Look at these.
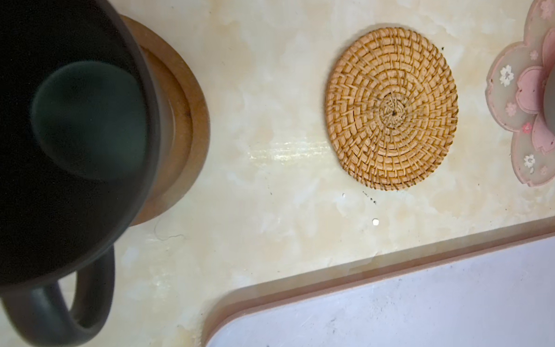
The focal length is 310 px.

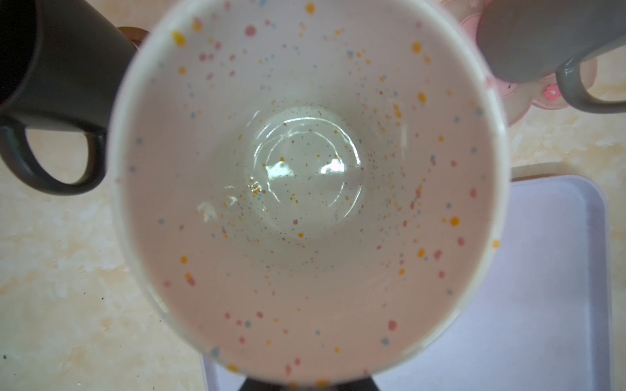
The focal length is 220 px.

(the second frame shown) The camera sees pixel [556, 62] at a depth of 15.9 cm.
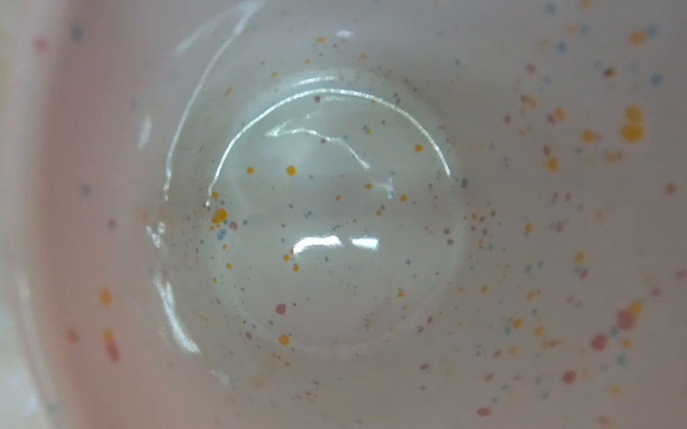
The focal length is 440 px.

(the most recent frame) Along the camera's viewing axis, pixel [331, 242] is 12.9 cm out.
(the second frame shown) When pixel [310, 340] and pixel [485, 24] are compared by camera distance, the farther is pixel [485, 24].
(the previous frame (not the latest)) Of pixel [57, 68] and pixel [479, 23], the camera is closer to pixel [57, 68].
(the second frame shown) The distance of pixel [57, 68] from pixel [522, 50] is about 29.6 cm.
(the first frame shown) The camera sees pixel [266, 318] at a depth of 22.5 cm.
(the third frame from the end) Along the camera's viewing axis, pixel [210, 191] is 21.3 cm out.
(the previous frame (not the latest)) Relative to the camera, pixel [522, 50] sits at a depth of 16.7 cm.
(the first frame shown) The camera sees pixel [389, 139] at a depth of 22.2 cm.
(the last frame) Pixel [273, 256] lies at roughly 12.6 cm from the camera.
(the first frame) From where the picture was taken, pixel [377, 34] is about 21.2 cm away.
